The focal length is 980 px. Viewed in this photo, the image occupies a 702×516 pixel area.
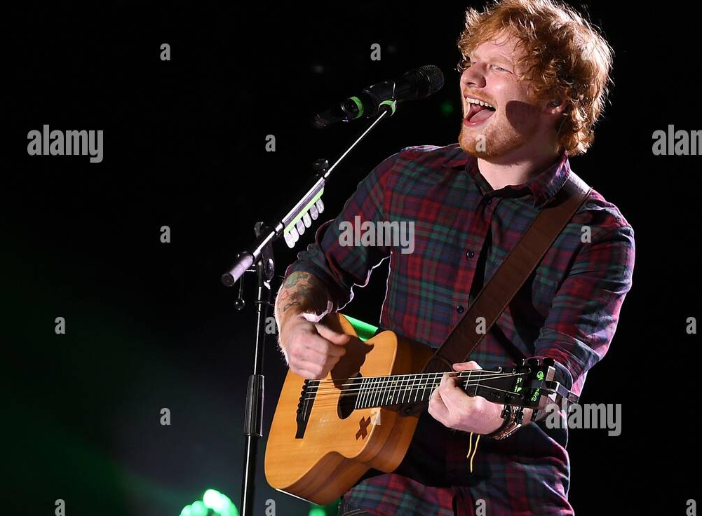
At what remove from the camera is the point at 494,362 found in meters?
2.76

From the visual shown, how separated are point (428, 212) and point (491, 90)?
0.42m

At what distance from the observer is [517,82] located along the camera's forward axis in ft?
9.81

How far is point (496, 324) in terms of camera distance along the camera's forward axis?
283 cm

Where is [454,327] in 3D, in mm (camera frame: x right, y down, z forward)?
(297, 201, 2804)

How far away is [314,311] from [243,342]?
1.72m

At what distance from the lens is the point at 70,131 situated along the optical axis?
451 cm

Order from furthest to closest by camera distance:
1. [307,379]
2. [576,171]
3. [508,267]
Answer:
[576,171] → [307,379] → [508,267]

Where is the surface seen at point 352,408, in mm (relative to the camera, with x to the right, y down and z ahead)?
(4, 461, 2991)

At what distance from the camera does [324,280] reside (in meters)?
3.32

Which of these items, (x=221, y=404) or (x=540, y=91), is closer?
(x=540, y=91)

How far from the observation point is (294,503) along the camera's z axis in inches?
190

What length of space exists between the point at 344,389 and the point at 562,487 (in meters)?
0.74

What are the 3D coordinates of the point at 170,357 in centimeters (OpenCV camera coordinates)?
(-89, 49, 484)

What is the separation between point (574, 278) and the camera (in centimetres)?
272

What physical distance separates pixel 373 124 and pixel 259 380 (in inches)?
35.9

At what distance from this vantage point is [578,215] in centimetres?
283

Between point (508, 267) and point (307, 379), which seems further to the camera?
point (307, 379)

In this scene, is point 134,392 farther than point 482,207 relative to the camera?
Yes

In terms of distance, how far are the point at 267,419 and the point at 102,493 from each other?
0.91m

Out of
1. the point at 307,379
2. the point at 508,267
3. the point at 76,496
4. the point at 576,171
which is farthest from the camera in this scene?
the point at 76,496

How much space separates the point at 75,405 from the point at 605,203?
114 inches

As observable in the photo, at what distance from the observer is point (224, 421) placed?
4866mm
